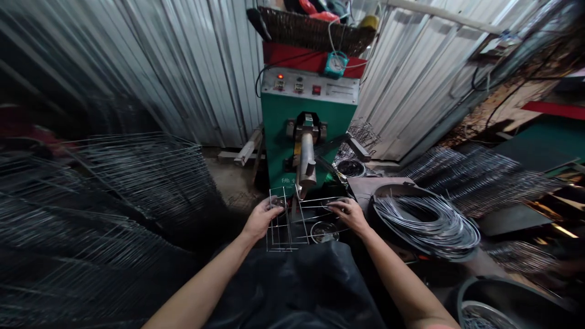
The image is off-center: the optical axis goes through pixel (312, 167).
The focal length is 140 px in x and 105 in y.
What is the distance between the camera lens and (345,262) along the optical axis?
0.427m

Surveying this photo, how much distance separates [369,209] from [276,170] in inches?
21.90

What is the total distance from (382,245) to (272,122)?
0.621m

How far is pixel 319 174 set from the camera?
33.14 inches

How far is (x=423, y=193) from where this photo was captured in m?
0.751

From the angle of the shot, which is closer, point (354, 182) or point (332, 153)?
point (332, 153)

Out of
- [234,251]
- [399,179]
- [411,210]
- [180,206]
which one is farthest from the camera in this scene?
[399,179]

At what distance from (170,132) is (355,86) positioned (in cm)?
155.5

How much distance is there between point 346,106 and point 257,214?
55.7 cm

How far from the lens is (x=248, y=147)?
1.656ft

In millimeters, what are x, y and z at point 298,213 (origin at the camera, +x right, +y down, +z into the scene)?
(-94, 411, 979)

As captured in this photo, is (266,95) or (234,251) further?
(266,95)

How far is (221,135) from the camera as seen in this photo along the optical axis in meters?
1.301

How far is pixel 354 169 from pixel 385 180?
0.347 metres

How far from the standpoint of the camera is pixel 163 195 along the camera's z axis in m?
0.495

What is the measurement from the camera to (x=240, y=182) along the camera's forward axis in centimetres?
128.0

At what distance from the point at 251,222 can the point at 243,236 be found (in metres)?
0.036

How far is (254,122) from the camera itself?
119.7 cm

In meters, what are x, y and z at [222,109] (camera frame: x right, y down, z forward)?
(-0.688, -0.582, 1.100)

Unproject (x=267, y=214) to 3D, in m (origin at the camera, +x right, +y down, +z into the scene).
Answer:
(-0.108, 0.151, 0.350)

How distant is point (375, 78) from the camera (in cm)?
97.0

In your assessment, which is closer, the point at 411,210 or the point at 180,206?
the point at 180,206

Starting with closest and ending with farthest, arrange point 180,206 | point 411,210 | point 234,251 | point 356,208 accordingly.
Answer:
point 234,251, point 356,208, point 180,206, point 411,210
